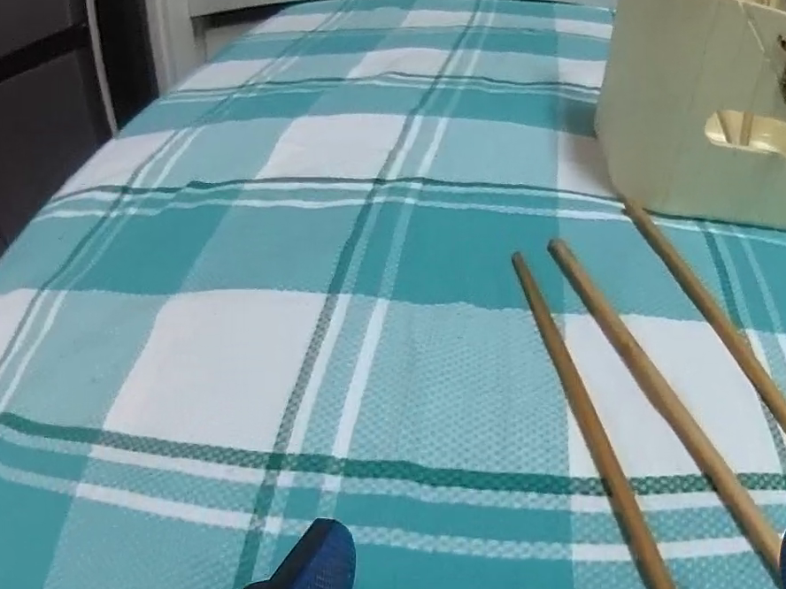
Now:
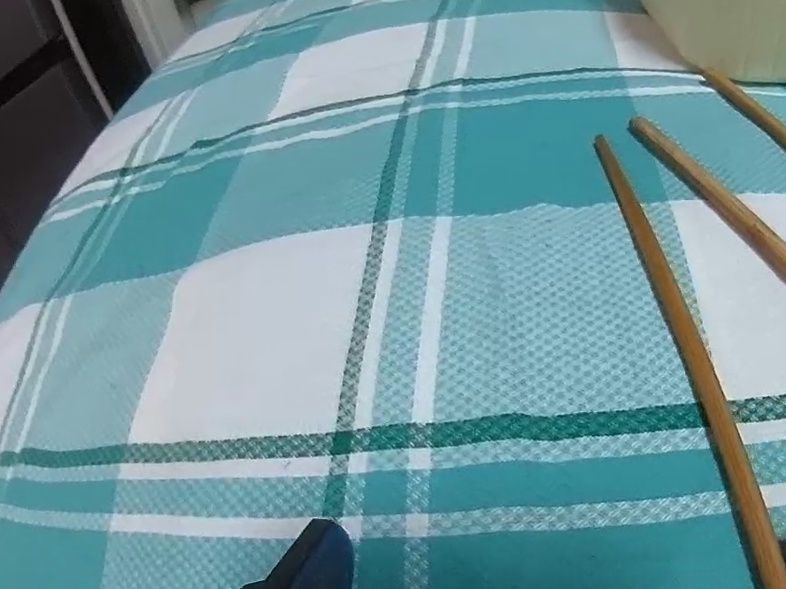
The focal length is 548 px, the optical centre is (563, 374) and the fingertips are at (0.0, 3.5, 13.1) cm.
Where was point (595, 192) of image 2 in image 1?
[506, 298]
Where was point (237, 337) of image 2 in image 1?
[206, 364]
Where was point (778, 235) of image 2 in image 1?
[645, 352]
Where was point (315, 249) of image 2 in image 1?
[278, 306]
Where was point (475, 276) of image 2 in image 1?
[399, 353]
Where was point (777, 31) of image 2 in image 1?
[696, 172]
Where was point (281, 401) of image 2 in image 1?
[233, 422]
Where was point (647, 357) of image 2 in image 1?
[517, 435]
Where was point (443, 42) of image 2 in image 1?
[416, 137]
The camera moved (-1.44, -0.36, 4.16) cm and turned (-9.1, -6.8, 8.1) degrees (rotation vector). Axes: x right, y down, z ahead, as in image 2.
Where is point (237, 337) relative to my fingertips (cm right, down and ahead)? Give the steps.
Match in image 1: (206, 364)
Lens distortion: too large to triangulate
Estimated depth: about 14.8 cm
Right of the camera: about -10.1 cm
Down from the camera: about -1.2 cm
Offset = (right, down, depth) - fingertips = (-10.1, -1.2, 14.8) - (0.0, 3.5, 13.1) = (-10.1, -4.7, 1.7) cm
Between the fingers? no
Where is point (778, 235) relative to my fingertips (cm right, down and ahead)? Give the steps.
Match in image 1: (645, 352)
Lens distortion: too large to triangulate
Estimated depth: about 15.6 cm
Right of the camera: about 6.6 cm
Down from the camera: about -4.3 cm
Offset = (right, down, depth) - fingertips = (6.6, -4.3, 15.6) - (0.0, 3.5, 13.1) = (6.6, -7.8, 2.5) cm
Between the fingers? no
